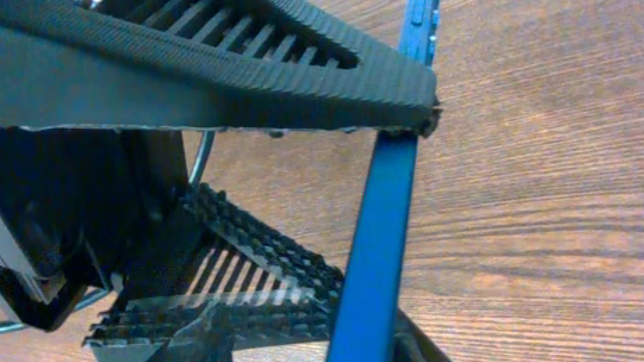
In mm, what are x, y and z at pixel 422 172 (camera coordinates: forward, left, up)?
(258, -56, 5)

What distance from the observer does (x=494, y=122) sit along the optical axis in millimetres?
242

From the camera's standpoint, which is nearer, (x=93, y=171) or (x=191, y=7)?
(x=191, y=7)

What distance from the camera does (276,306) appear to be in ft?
0.427

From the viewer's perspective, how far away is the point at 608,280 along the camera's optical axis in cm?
19.5

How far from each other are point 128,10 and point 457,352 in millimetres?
206

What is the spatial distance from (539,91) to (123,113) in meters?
0.219

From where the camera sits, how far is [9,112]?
67mm

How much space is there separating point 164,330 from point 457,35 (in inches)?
8.99

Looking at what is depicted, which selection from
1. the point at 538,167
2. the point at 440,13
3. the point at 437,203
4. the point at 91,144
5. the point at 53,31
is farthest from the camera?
the point at 440,13

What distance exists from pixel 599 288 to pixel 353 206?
131mm

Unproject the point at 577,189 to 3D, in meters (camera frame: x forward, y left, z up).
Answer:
(0.210, -0.116, -0.004)

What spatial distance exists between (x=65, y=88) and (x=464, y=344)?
0.208 m

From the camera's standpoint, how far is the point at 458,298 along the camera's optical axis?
0.747 feet

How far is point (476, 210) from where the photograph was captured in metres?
0.234

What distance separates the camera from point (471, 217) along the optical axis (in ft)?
0.772

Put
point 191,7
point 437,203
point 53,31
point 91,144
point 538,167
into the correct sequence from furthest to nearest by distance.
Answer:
point 437,203
point 538,167
point 91,144
point 191,7
point 53,31

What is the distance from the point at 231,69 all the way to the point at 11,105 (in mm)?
34

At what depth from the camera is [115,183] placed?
126 mm

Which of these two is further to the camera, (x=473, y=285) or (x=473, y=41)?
(x=473, y=41)

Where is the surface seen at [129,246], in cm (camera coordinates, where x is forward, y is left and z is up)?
(14.3, 6.1, -2.1)

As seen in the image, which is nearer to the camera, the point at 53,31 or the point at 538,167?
the point at 53,31

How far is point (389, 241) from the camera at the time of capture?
74 mm
